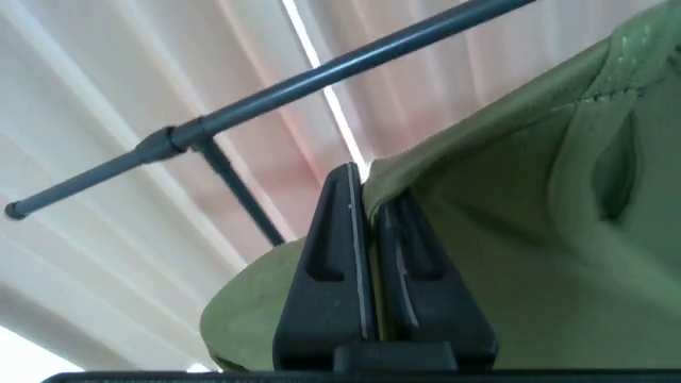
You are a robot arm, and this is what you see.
What's the front-to-back distance from the point at [196, 109] to the point at [64, 281], relative to the camera? I need it in metres. Answer: 0.351 m
I want to know how far the point at [495, 52] is from the camera. I need it in metres. Answer: 0.600 m
Tell me the distance from the viewpoint to the point at [214, 234]. I need it in metres. Answer: 0.897 m
What is the depth value of the point at [376, 122]? I need it in metres. Answer: 0.692 m
What distance is the point at [133, 178] from the camera at? I need it in metres. Answer: 0.787 m
How far is the point at [495, 52] located from the point at [196, 109]? I need it in metres. Answer: 0.555 m
Please report the distance between the lens and the point at [425, 128]. I need it in metres. Answer: 0.702 m
